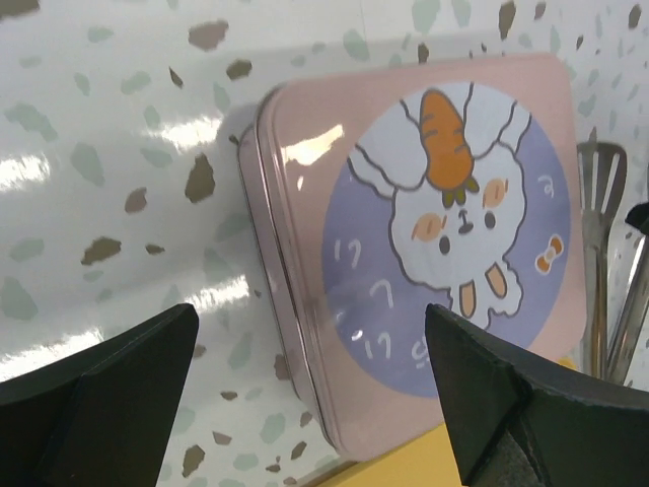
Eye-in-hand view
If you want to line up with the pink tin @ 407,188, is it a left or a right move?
For the pink tin @ 407,188, it's right.
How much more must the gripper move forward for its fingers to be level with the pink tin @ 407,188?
62 millimetres forward.
